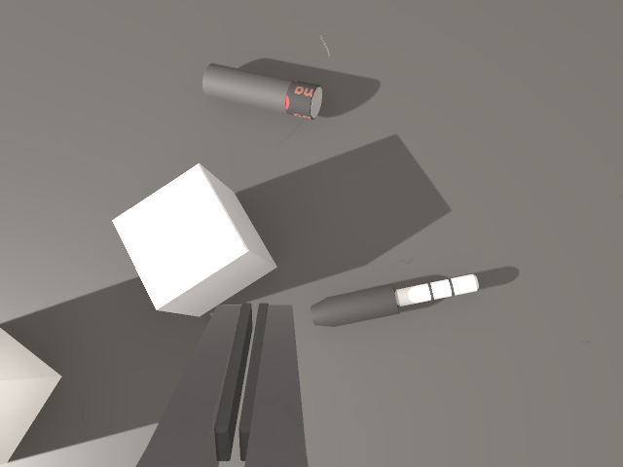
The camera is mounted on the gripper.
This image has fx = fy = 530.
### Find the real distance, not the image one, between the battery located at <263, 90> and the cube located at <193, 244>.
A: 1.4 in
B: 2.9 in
B

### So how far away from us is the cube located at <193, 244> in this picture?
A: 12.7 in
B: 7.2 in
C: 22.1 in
B

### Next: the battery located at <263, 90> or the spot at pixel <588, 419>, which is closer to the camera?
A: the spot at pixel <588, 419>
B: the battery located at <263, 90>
A

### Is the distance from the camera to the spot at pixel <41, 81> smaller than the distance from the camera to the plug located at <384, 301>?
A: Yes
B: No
B

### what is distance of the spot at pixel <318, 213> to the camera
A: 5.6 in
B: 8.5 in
B

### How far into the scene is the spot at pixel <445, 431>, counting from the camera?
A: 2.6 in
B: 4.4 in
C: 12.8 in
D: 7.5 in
D

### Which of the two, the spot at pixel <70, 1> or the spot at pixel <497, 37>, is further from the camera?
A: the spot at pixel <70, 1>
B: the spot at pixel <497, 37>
A

